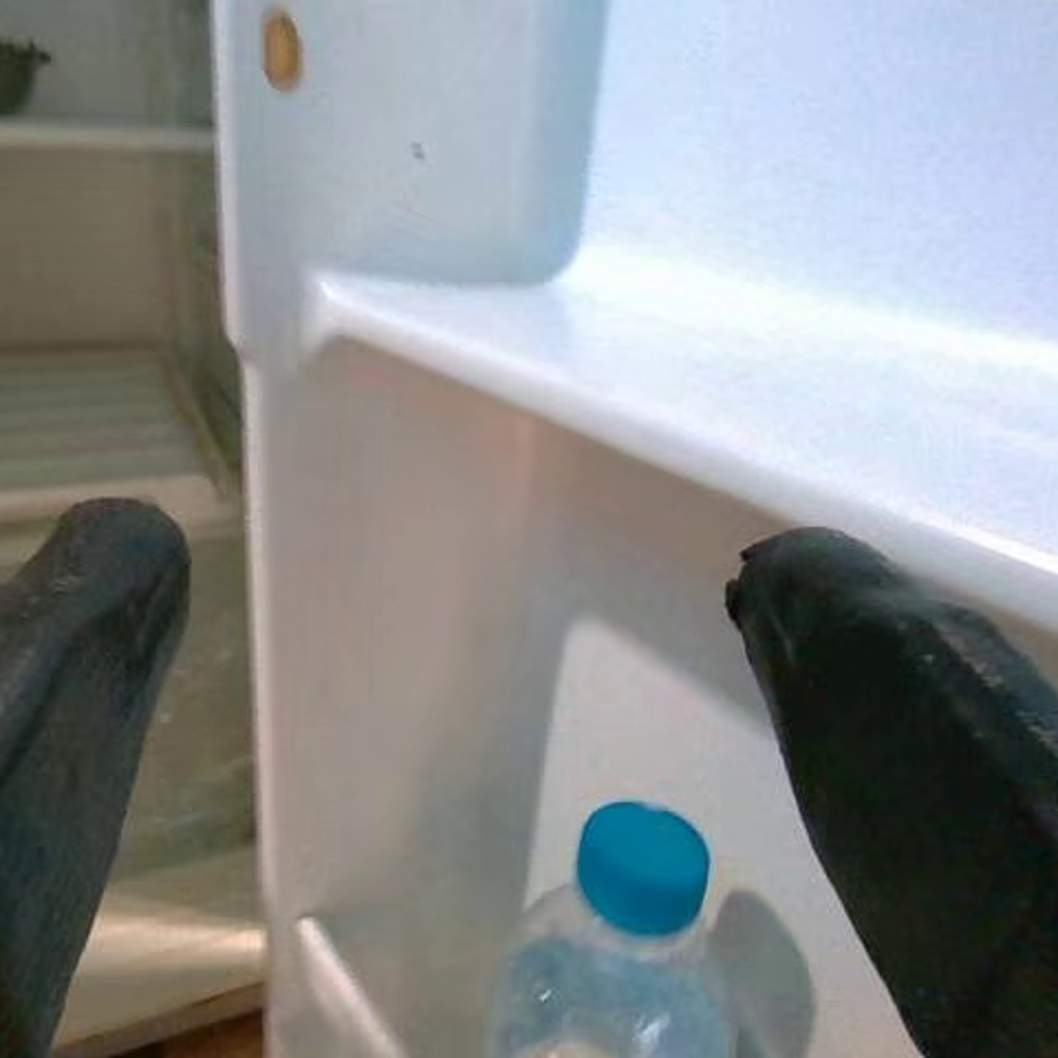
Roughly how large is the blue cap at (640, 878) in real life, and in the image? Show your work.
Actual size ≈ 2.8 cm
Opposite edges: (631, 933), (652, 807)
Size in pixels = √((652 - 631)² + (933 - 807)²) = 128 px
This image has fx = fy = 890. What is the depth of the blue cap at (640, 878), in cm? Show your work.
Depth = focal length · actual size / size in pixels = 890 · 2.8 / 128 = 19.5 cm
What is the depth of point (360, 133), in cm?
19.9
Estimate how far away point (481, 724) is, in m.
0.28
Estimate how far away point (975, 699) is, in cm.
6.6
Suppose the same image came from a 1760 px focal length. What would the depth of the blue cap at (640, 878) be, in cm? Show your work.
Depth = focal length · actual size / size in pixels = 1760 · 2.8 / 128 = 38.5 cm
